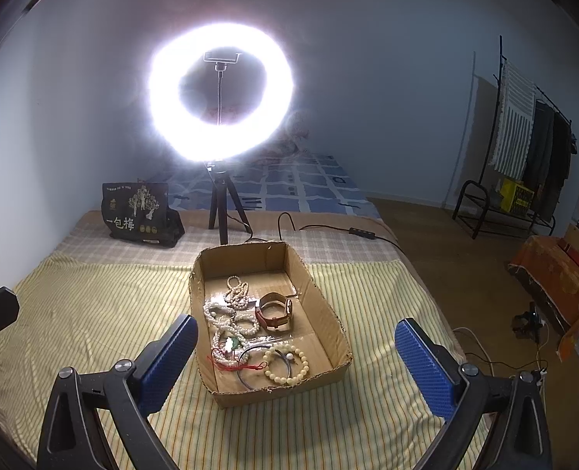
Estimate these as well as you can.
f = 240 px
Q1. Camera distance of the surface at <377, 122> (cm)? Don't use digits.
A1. one hundred fifty-six centimetres

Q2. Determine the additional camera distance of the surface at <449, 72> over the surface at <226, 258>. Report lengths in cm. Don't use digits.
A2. eighty-five centimetres

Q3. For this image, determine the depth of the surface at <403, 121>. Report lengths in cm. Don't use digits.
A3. one hundred fifty-four centimetres

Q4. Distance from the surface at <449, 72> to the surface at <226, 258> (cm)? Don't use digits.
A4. two hundred fourteen centimetres

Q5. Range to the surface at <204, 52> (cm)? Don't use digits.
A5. thirty-two centimetres

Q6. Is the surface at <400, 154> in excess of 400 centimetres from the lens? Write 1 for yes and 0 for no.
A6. 0

